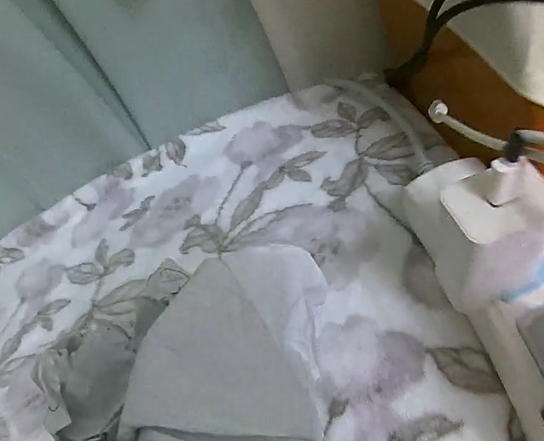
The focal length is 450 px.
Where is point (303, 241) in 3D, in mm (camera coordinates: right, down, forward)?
(18, 11, 253)

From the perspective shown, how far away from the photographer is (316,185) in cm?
27.9

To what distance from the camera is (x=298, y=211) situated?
269 mm

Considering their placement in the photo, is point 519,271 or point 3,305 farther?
point 3,305

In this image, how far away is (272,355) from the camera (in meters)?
0.116

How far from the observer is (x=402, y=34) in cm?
26.7

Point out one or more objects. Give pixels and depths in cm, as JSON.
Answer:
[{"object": "crumpled grey tissue", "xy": [213, 362], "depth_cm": 11.0}, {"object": "white power strip", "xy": [513, 289], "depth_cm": 16.3}]

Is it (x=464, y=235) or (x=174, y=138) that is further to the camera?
(x=174, y=138)

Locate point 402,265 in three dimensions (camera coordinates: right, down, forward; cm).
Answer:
(6.8, 2.0, 22.3)

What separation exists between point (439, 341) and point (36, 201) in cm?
32.9

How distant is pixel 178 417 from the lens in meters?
0.093

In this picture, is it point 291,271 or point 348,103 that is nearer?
point 291,271

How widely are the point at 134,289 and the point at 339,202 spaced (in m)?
0.139

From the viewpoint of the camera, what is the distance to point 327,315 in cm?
21.8

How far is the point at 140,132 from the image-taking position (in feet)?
1.126

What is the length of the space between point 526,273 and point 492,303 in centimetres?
2.0

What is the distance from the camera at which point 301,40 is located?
0.323 metres

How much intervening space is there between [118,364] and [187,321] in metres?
0.025
